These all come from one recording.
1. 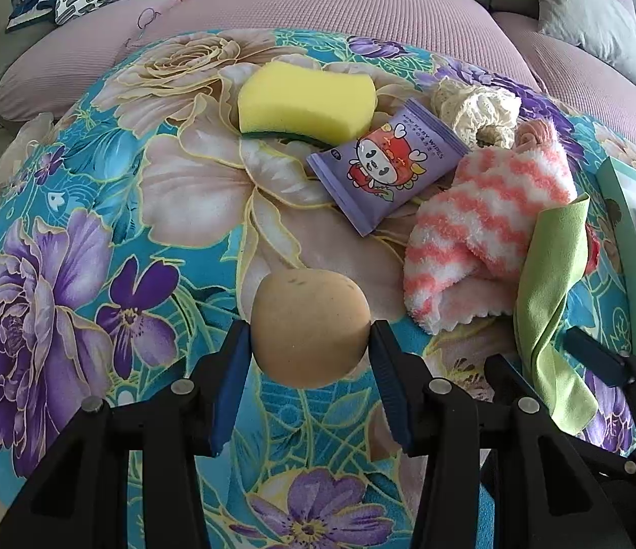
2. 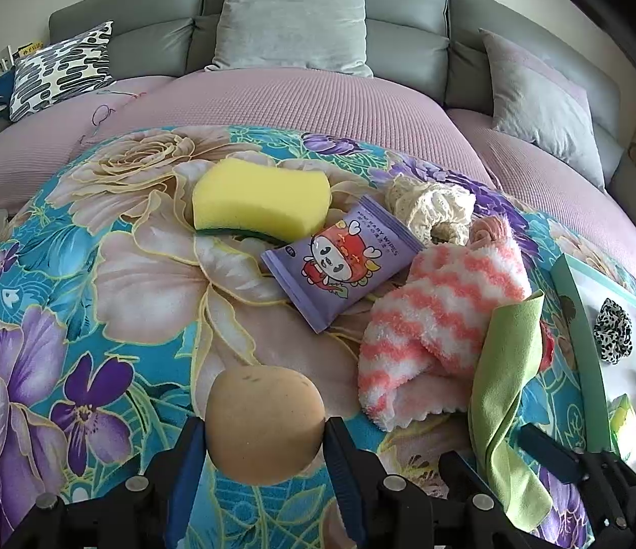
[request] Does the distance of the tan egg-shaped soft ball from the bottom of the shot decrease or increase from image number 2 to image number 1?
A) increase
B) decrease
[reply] A)
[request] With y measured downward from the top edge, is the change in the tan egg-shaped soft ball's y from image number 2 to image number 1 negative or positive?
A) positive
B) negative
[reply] B)
